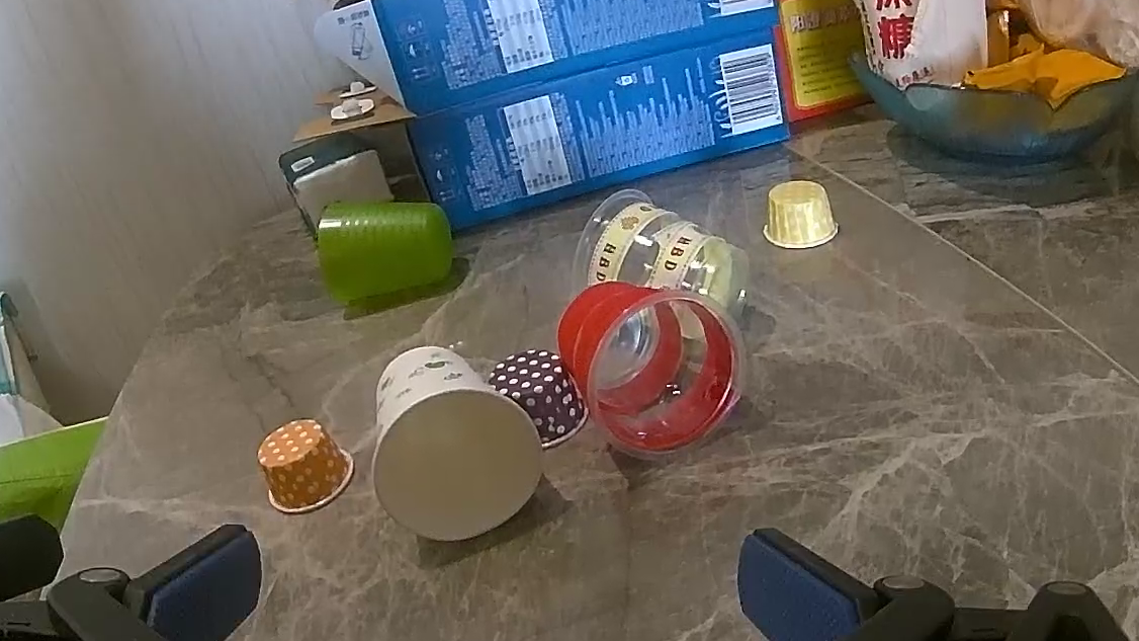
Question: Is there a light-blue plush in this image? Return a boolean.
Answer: False

Question: Give the pixel coordinates of the green cup.
Answer: x=382, y=250

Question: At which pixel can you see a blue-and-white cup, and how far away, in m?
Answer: Not in frame.

Question: Locate a grey marble table with one point.
Answer: x=966, y=388

Question: Point to a yellow cup, then give the depth in m.
Answer: x=798, y=216, 0.435 m

